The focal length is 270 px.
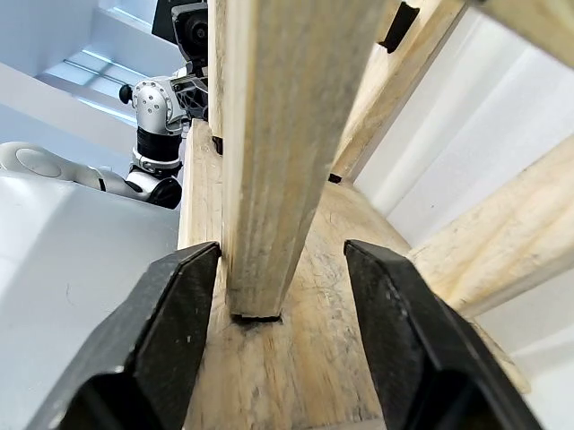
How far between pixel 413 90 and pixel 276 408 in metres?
0.229

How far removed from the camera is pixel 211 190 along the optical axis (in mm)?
158

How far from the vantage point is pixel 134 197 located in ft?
1.274

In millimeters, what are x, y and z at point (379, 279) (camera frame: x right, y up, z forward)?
(25, -12, 69)

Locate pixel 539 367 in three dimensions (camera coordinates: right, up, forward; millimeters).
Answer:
(103, -55, 109)

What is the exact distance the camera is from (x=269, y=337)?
9.2cm

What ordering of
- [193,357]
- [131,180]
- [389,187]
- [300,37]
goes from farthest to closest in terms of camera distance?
1. [131,180]
2. [389,187]
3. [193,357]
4. [300,37]

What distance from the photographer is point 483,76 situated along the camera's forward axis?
6.36 inches

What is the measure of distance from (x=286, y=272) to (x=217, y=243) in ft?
0.089

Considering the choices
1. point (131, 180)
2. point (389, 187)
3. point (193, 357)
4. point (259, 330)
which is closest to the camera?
point (193, 357)

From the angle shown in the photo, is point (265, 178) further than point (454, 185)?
No

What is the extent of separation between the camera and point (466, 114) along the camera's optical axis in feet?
0.549

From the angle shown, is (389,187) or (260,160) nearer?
(260,160)

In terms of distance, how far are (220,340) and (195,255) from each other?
0.100 feet

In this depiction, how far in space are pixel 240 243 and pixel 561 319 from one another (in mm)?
127

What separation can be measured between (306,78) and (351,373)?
0.286 feet

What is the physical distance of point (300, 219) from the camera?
2.79 inches

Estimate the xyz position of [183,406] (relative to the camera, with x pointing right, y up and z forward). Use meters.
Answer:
(-0.024, -0.042, 0.066)

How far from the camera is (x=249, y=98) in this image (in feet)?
0.177

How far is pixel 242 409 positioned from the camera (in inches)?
3.02

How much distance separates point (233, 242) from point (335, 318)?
54 mm

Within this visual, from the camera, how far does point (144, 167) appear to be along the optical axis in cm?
39.8

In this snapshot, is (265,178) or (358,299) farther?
(358,299)
